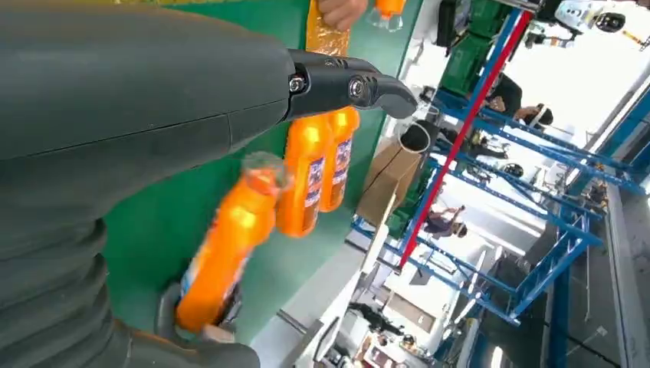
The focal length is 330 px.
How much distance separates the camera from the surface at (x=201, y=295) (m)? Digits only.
0.435
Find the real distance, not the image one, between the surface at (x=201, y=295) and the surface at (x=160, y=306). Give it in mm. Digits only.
66
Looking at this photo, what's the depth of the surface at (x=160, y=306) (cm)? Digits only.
44.8
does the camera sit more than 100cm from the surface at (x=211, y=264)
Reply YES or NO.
NO
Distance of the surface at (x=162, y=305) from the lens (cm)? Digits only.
44.5
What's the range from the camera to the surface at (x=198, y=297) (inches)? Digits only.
17.2
